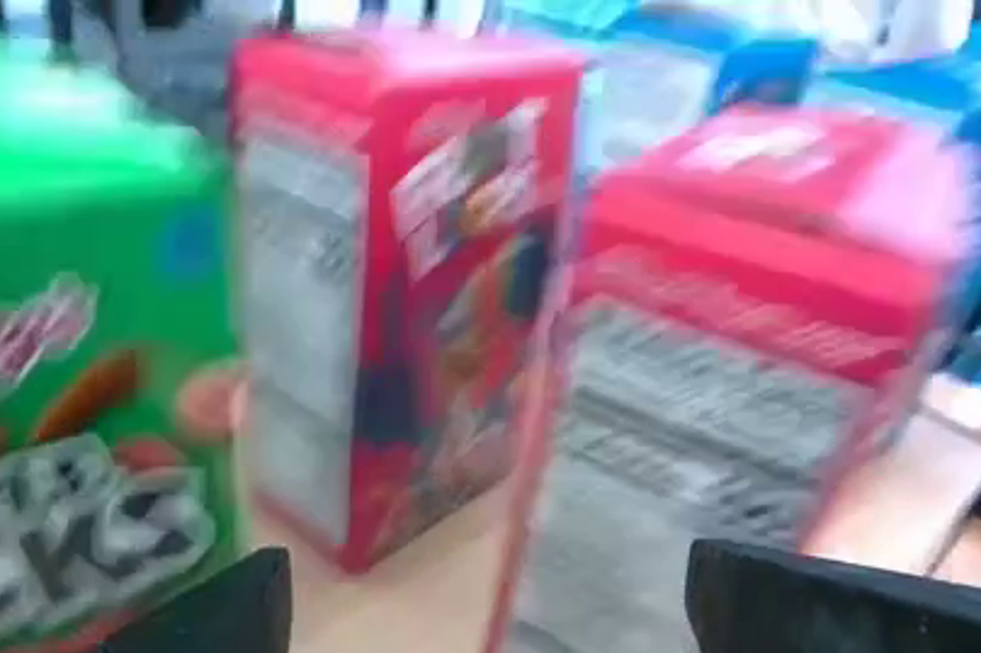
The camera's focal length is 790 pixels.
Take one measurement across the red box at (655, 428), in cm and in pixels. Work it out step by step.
Physical span ~ 4.5 cm
Edges: (536, 372), (821, 507)
Span in the image = sqrt((821 - 536)**2 + (507 - 372)**2) = 315 px
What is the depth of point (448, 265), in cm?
17.3
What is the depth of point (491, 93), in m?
0.159
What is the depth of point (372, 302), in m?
0.162
